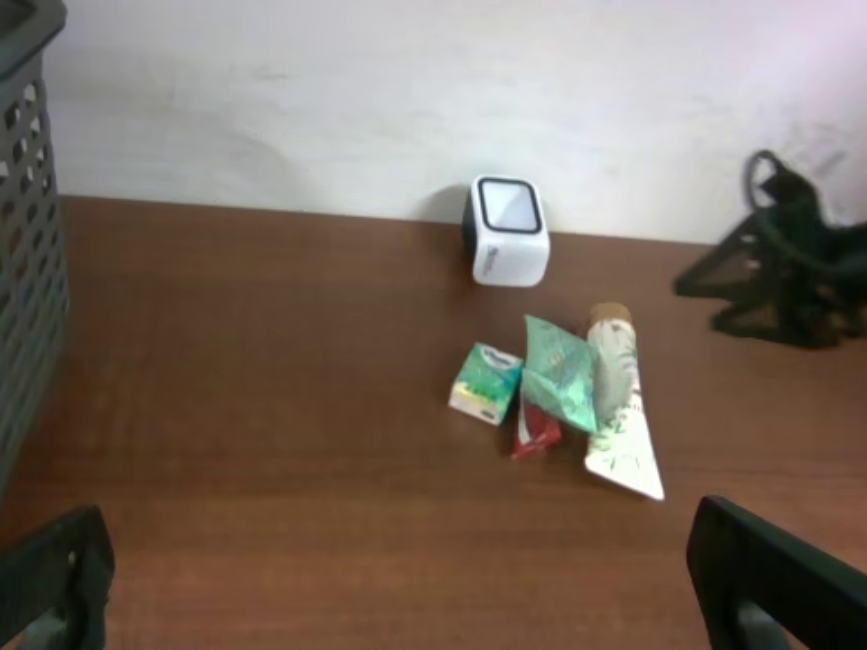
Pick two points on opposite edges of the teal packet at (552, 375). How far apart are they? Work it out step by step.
Actual span ≈ 6.1 cm
Opposite edges: (522, 375), (593, 375)
Span in the image = 593 − 522 = 71 px
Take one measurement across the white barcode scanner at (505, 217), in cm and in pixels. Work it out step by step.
Actual span ≈ 13.6 cm
Opposite edges: (505, 177), (505, 286)
Span in the image = 286 − 177 = 109 px
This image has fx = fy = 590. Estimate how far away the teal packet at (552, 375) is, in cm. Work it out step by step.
Distance = focal length × actual span ÷ span in the image = 590 × 6.1 ÷ 71 = 50.7 cm
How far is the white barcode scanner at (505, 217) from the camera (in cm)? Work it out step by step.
Distance = focal length × actual span ÷ span in the image = 590 × 13.6 ÷ 109 = 73.6 cm
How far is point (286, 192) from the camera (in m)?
0.757
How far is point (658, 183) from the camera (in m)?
0.802
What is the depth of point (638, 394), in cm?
53.7
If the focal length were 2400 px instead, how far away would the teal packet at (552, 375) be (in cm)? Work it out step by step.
Distance = focal length × actual span ÷ span in the image = 2400 × 6.1 ÷ 71 = 206.2 cm
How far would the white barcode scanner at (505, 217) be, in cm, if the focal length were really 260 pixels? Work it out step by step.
Distance = focal length × actual span ÷ span in the image = 260 × 13.6 ÷ 109 = 32.4 cm
